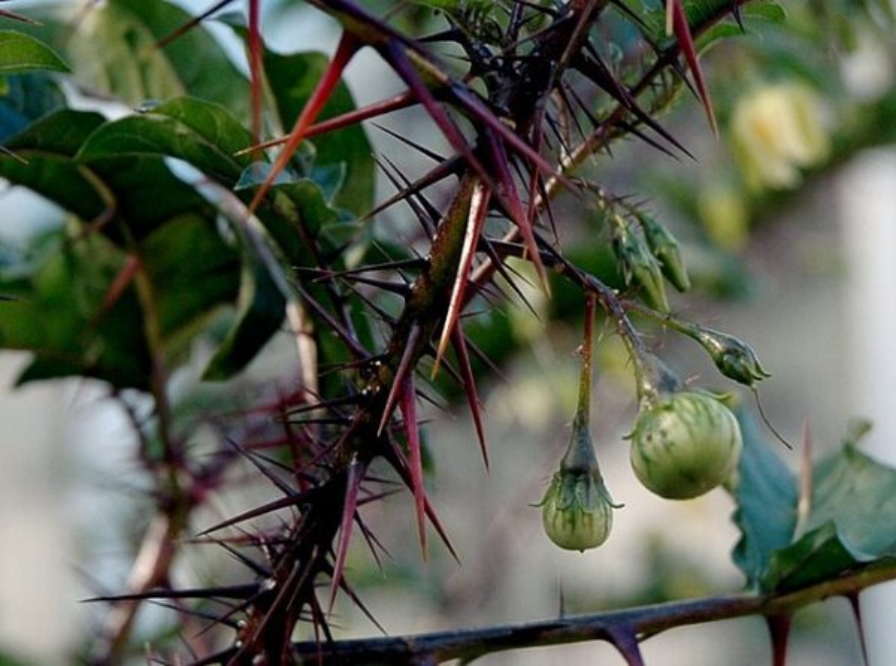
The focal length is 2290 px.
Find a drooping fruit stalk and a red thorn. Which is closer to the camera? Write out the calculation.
Drooping fruit stalk: at (580, 475), depth ≈ 29.9 cm
Red thorn: at (342, 120), depth ≈ 26.6 cm
Depths: 26.6 < 29.9
Closer: red thorn
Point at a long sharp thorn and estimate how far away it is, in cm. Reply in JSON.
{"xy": [463, 266], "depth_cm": 26.9}
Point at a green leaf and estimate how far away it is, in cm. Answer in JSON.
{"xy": [178, 138], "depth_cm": 35.7}
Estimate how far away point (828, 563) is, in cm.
34.8
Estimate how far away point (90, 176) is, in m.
0.415
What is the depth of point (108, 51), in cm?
46.2
